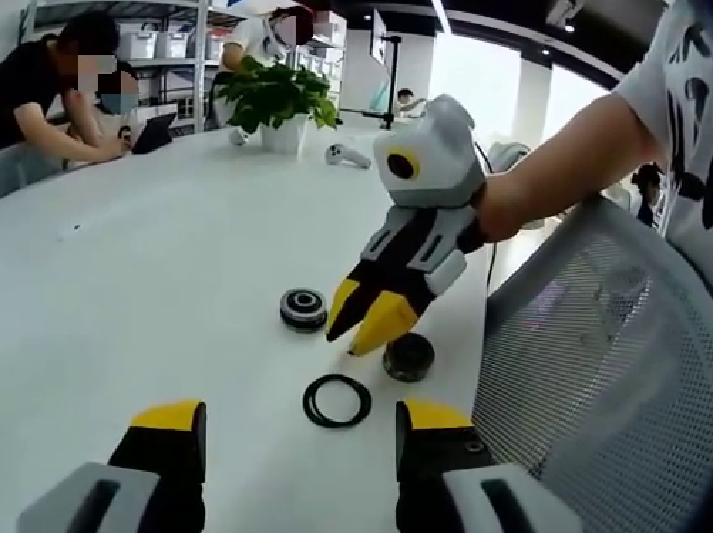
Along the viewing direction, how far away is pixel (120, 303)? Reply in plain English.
Pixel (120, 303) sits about 0.239m away.
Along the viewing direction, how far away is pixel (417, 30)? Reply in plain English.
Pixel (417, 30) sits about 3.975m away.
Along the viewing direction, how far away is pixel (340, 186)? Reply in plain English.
Pixel (340, 186) sits about 0.622m away.
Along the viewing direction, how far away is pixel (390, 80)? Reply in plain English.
Pixel (390, 80) sits about 1.836m away.
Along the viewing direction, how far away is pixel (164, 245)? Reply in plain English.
Pixel (164, 245) sits about 0.341m away.
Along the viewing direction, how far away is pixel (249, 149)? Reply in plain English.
Pixel (249, 149) sits about 0.875m away.
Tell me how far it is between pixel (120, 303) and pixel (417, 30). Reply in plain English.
I get 5.721m.
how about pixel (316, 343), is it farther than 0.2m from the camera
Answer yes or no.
yes
